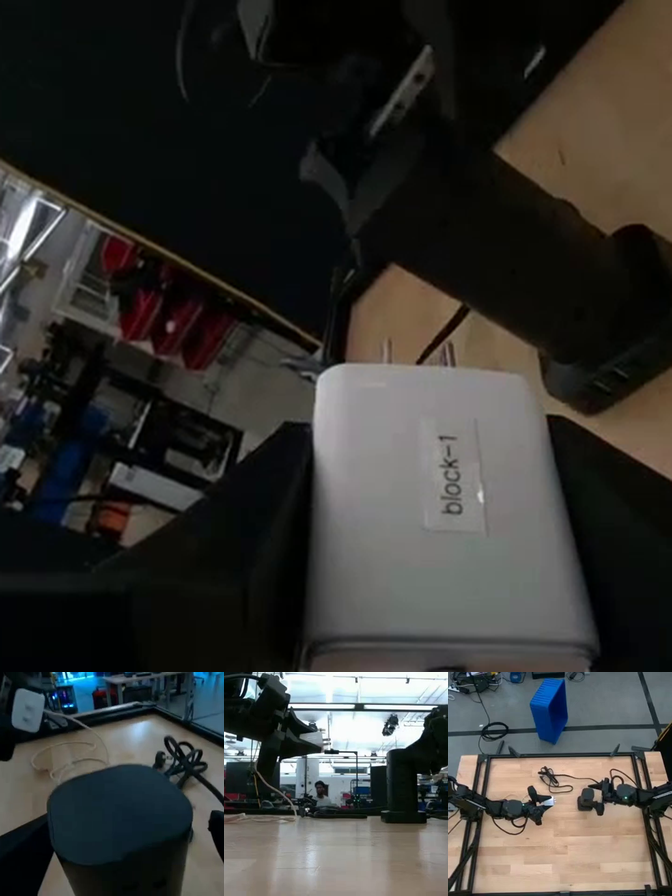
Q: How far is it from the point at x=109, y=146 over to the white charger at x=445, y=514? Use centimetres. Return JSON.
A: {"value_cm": 138.2}
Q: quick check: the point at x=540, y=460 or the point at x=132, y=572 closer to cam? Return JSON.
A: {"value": "point at x=132, y=572"}
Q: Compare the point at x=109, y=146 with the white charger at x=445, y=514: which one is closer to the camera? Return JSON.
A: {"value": "white charger at x=445, y=514"}
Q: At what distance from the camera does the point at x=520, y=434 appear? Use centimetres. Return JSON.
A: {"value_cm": 9.0}
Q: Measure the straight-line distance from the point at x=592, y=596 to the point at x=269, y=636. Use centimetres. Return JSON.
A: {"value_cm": 4.3}
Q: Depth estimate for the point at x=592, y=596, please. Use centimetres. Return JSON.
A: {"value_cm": 7.8}
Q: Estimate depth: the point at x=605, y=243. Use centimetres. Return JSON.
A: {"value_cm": 27.2}
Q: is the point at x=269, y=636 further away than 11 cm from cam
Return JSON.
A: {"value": false}
